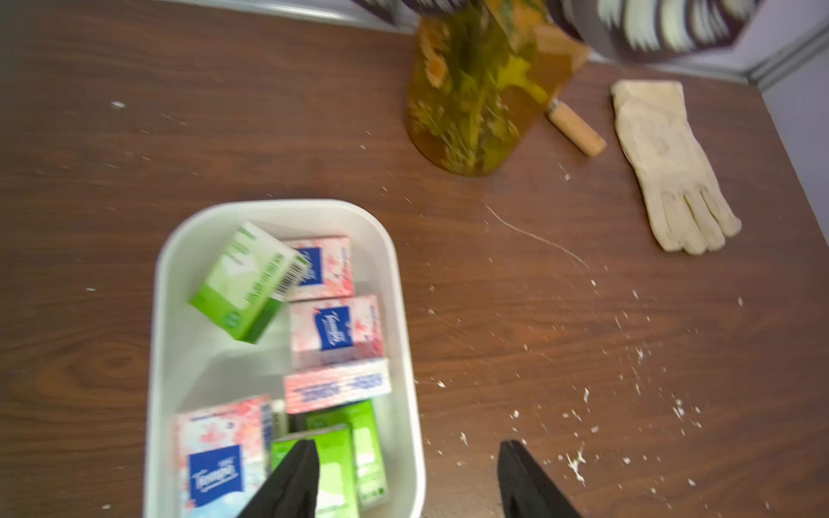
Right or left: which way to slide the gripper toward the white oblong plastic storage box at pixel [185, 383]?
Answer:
From the hand's current position, the white oblong plastic storage box at pixel [185, 383] is to the left.
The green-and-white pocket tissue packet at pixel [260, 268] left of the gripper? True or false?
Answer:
True
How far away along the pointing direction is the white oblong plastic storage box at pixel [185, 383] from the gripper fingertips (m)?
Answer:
Along the tool axis, the white oblong plastic storage box at pixel [185, 383] sits beyond the tool tip by 0.09 meters.
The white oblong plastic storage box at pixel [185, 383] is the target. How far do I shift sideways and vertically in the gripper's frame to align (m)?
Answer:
To line the gripper up with the white oblong plastic storage box at pixel [185, 383] in its own frame, it should move 0.16 meters left and 0.06 meters down.
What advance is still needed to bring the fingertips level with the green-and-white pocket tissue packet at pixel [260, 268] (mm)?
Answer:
Looking down the gripper's axis, the fingertips are behind the green-and-white pocket tissue packet at pixel [260, 268] by 133 millimeters.
